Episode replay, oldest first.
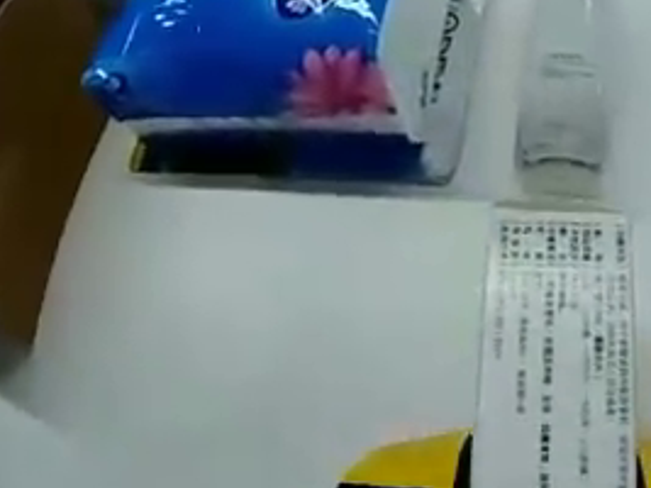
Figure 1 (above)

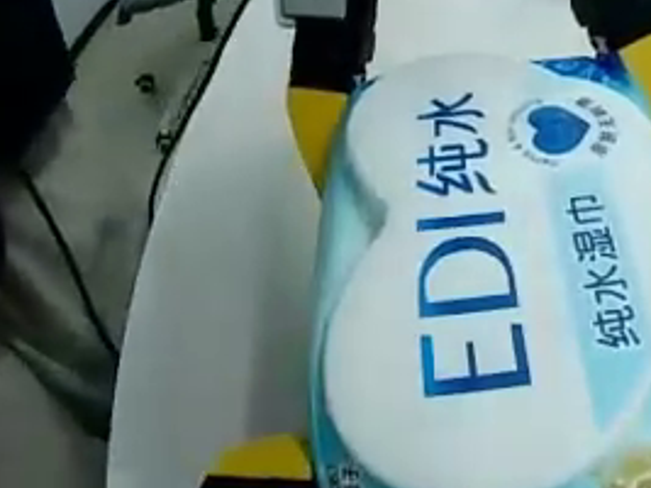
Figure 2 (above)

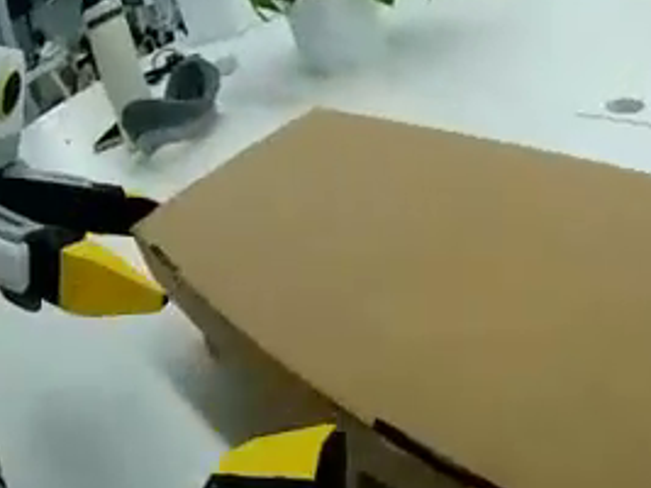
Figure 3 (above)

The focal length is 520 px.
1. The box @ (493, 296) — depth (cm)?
14.6
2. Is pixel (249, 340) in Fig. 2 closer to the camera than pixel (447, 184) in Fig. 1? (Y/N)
N
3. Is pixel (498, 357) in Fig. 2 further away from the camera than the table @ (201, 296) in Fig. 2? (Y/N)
N
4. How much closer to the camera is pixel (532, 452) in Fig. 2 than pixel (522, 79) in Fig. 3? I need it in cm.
47.1
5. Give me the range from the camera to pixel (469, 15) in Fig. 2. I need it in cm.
46.4
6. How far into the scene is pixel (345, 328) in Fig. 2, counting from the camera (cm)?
9.0
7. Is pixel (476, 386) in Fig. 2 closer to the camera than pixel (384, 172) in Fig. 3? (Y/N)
Y
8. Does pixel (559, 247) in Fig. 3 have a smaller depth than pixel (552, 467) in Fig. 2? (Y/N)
N
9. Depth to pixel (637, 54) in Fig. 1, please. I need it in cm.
16.2
